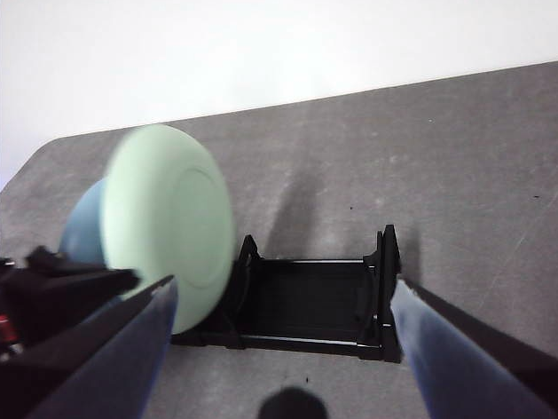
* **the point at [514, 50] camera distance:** 64.1cm
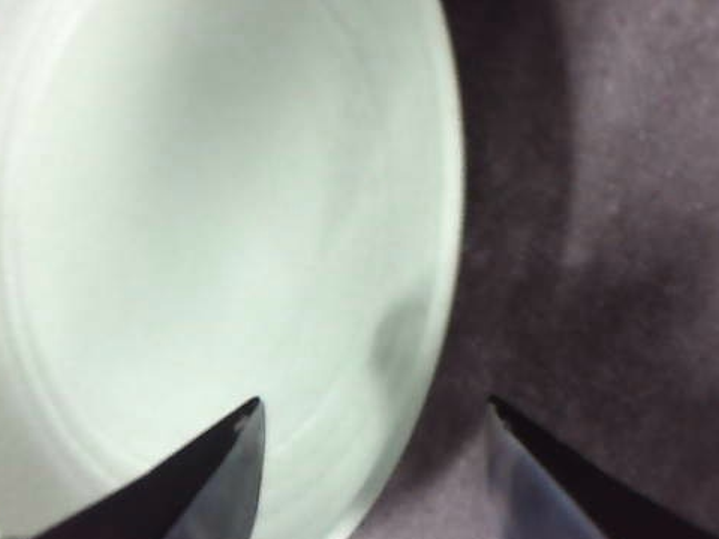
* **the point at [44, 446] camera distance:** 21.4cm
